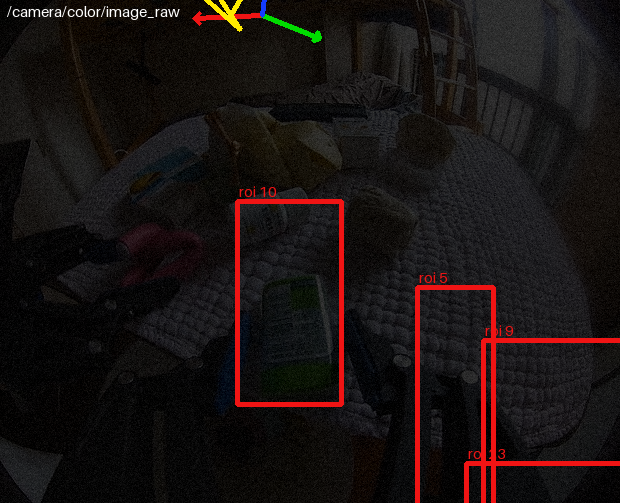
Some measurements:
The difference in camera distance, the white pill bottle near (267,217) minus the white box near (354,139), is -4.6 cm.
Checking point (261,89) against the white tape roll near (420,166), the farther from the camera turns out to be point (261,89).
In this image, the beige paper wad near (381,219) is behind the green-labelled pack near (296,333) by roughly 3.0 cm.
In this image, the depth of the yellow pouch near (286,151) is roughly 16.6 cm.
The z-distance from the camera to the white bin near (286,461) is 29.4 cm.
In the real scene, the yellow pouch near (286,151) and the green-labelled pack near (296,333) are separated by 13.1 cm, point to point.
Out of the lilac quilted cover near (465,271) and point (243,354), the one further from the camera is the lilac quilted cover near (465,271).
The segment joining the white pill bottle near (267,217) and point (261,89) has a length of 248.7 cm.
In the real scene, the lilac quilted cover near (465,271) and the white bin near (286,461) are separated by 38.8 cm, point to point.
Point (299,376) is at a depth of 9.1 cm.
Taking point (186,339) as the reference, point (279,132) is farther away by 4.9 cm.
